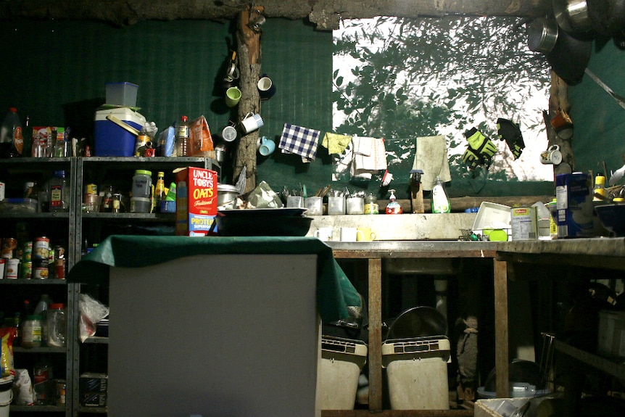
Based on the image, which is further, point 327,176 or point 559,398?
point 327,176

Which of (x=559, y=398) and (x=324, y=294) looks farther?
(x=559, y=398)

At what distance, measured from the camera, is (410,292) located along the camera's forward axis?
4133 mm

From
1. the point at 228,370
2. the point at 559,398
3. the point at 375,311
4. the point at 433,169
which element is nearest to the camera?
the point at 228,370

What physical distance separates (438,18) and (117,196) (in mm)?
3112

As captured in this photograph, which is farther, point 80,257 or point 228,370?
point 80,257

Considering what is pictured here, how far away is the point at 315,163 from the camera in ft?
14.1

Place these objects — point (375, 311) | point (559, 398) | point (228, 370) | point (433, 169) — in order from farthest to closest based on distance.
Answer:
1. point (433, 169)
2. point (375, 311)
3. point (559, 398)
4. point (228, 370)

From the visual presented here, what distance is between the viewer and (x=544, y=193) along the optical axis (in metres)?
4.13

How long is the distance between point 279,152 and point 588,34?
262cm

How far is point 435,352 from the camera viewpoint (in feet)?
11.0

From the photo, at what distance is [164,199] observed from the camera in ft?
12.3

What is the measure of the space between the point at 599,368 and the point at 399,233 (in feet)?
7.58

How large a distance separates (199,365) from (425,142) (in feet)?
10.4

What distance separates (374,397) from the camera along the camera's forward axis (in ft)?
10.5

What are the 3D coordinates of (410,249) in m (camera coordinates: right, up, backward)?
(0.70, -0.29, -3.51)

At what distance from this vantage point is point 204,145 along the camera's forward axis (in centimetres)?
388

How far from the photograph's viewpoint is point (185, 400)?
1.55 m

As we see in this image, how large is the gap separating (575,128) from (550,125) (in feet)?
0.62

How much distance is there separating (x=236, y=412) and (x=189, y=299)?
380 millimetres

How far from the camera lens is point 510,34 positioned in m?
4.25

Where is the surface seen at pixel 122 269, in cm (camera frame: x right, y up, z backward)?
(-62, -20, -161)

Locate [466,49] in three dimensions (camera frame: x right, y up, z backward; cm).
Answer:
(134, 138, -428)
